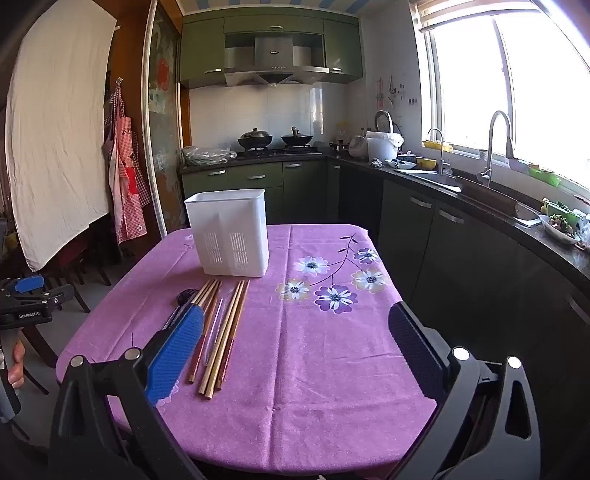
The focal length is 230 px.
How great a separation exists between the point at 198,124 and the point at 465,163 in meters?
2.380

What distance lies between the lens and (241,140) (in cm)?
190.0

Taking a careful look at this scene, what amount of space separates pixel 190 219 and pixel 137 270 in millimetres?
237

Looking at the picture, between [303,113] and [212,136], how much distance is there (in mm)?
995

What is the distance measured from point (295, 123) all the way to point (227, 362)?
95.68 inches

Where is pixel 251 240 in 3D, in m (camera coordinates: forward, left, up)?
(0.395, 0.073, 0.007)

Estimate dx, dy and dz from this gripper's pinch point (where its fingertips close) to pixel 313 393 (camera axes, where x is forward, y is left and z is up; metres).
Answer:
(0.090, -0.022, -0.135)

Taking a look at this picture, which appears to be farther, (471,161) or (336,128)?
(336,128)

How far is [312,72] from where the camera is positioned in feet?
5.390

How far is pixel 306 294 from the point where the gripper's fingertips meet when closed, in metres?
0.260

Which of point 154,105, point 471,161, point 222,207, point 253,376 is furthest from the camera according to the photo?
point 154,105

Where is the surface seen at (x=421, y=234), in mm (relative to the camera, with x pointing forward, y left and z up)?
(894, -569, 43)

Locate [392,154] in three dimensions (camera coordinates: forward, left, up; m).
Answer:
(1.318, -0.661, 0.590)

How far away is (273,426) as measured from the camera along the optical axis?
0.182 metres

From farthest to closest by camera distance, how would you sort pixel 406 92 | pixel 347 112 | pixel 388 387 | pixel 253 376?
pixel 347 112 → pixel 406 92 → pixel 253 376 → pixel 388 387

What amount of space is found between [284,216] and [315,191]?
0.371 meters

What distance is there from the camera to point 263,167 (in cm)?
184.6

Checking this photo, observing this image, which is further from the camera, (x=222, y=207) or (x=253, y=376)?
(x=222, y=207)

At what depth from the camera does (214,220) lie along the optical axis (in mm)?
382

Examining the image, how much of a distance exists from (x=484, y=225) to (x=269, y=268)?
68.3 centimetres

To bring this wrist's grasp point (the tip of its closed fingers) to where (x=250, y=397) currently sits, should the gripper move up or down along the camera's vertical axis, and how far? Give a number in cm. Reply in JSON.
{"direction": "down", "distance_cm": 14.0}

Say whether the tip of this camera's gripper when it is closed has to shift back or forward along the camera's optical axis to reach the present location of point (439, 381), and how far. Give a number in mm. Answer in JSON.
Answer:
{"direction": "back", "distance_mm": 74}

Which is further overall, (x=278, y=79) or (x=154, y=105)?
(x=278, y=79)

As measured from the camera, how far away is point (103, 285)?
151.1 cm

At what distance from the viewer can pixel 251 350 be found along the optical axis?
28.1 cm

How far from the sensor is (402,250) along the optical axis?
3.491 feet

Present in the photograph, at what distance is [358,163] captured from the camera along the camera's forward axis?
1389 mm
